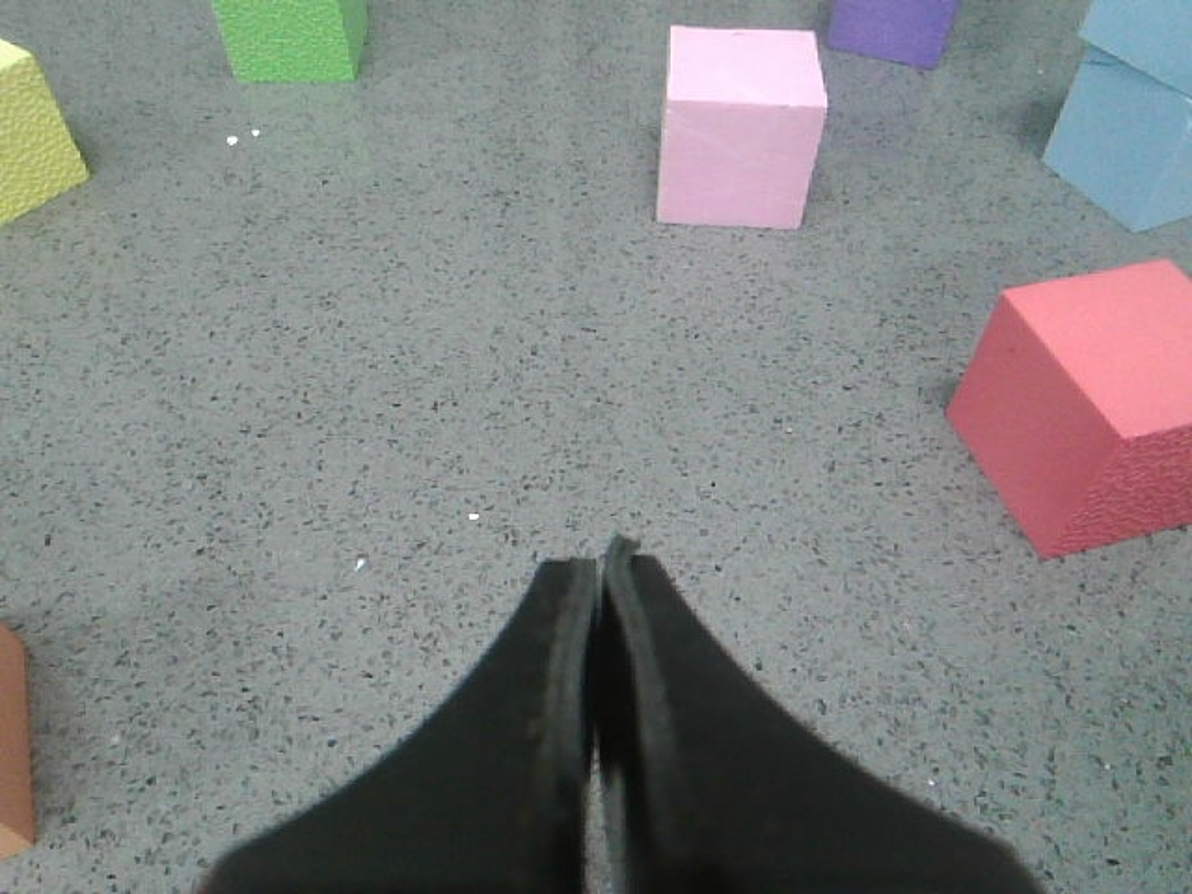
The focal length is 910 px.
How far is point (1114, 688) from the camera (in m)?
0.260
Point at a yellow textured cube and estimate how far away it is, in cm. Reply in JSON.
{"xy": [43, 166], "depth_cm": 39.5}
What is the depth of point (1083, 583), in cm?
28.3
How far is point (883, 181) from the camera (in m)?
0.422
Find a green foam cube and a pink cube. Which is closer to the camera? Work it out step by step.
Green foam cube: at (304, 41), depth: about 45.8 cm
Pink cube: at (747, 101), depth: about 35.6 cm
Comparison: 35.6 < 45.8
Closer: pink cube
